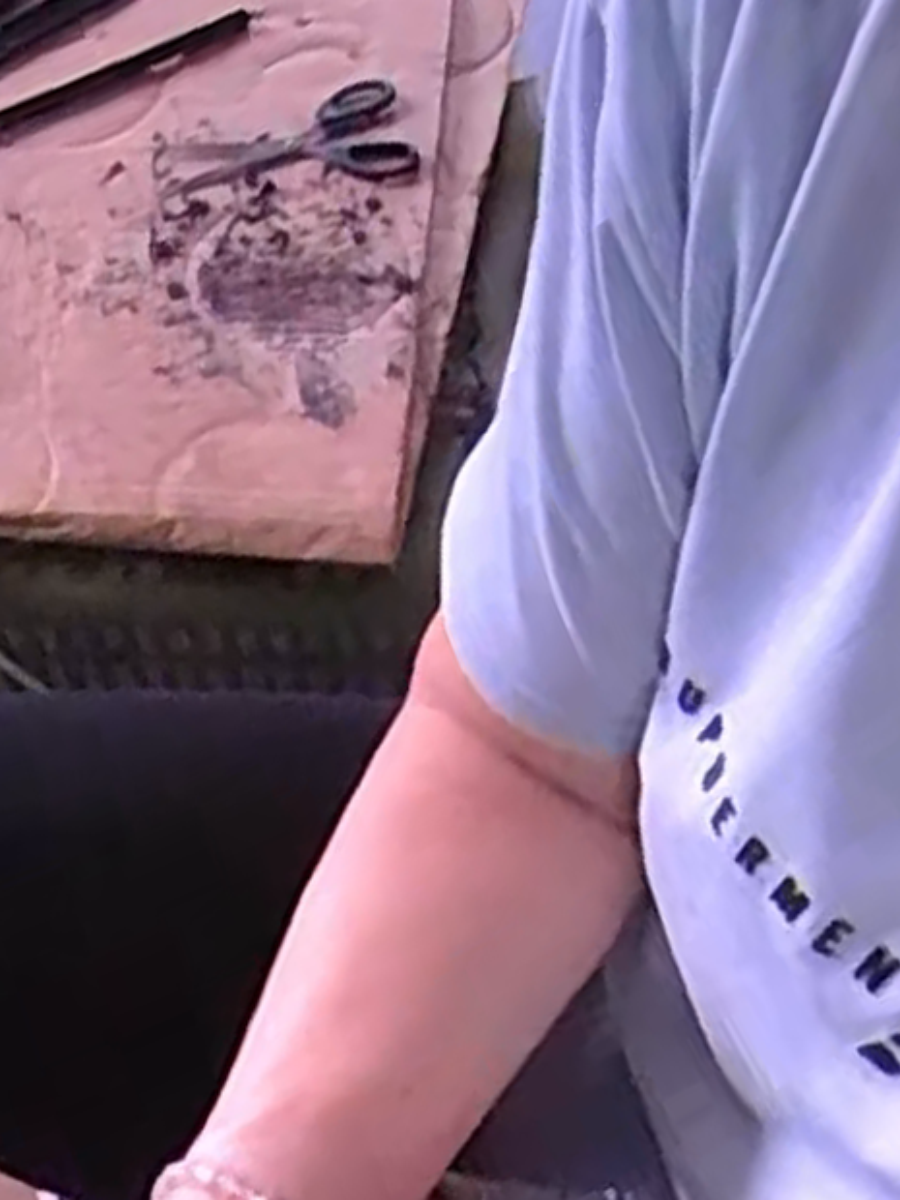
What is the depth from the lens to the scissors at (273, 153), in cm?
83.4
